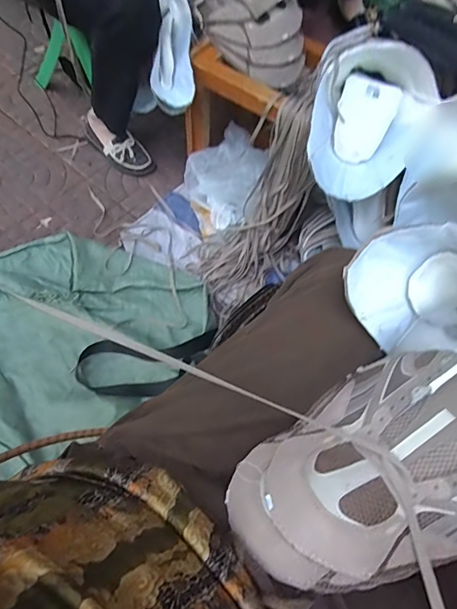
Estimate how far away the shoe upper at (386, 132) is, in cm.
63.7
